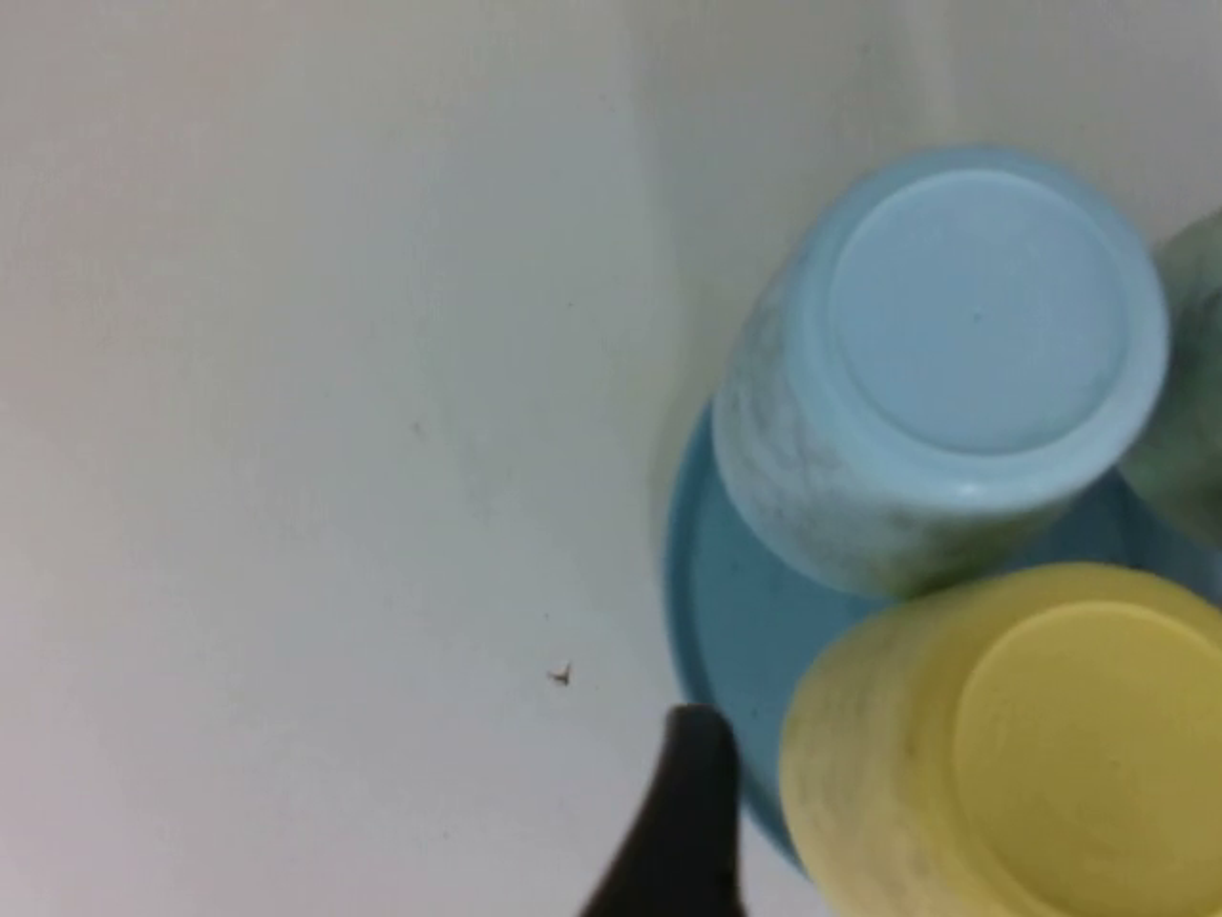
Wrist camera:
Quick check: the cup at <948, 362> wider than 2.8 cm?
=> Yes.
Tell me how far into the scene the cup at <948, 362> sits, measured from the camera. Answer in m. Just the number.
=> 0.177
